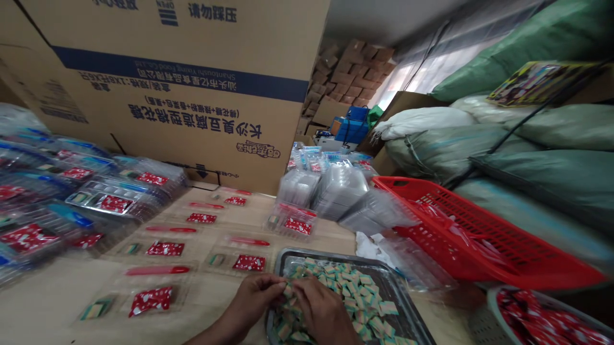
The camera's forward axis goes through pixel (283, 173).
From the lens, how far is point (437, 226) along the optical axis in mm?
407

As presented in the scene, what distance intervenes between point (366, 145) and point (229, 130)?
4.676 ft

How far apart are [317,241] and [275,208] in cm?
17.8

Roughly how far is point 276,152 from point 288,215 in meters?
0.26

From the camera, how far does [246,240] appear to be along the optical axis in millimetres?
420

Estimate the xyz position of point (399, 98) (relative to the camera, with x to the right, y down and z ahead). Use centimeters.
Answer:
(82.9, -70.7, 108.4)

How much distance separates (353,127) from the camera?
1.49 meters

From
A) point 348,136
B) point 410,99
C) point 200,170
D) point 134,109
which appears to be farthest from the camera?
point 348,136

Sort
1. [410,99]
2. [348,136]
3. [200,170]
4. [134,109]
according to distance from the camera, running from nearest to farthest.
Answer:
[134,109], [200,170], [410,99], [348,136]

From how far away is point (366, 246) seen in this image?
1.455 feet

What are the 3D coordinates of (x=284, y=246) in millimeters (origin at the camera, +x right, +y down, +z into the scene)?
(3, 271, 422)

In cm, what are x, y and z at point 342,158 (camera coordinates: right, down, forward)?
(34.7, -11.5, 88.6)

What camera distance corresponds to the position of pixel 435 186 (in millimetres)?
683

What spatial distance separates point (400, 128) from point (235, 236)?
1.26 m

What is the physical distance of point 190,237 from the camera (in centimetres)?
40.9

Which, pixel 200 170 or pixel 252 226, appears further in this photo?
pixel 200 170

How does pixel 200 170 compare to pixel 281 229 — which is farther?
pixel 200 170

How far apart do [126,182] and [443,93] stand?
1.60 meters

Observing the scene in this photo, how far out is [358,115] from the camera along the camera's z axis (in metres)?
1.56

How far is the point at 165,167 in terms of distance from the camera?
0.51m

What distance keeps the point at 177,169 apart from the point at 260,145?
11.97 inches

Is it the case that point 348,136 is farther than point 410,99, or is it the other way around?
point 348,136

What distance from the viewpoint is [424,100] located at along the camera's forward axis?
980 millimetres
